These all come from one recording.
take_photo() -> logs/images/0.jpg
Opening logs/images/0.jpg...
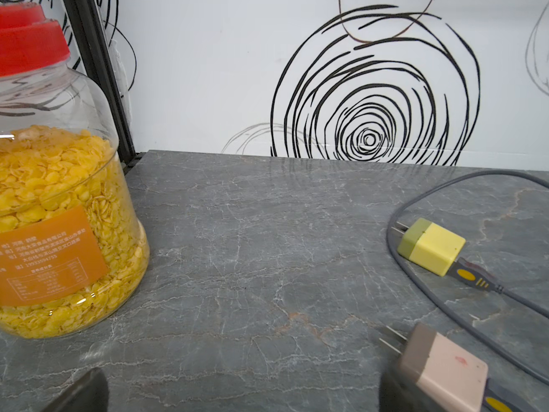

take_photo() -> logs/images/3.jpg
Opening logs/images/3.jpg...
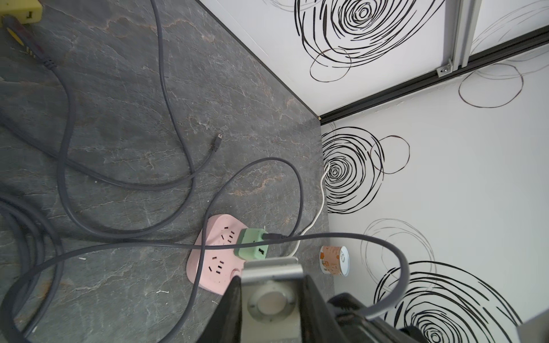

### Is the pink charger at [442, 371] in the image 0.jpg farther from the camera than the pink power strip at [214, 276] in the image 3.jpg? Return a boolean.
false

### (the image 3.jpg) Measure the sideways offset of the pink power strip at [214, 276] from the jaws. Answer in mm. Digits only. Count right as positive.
-79

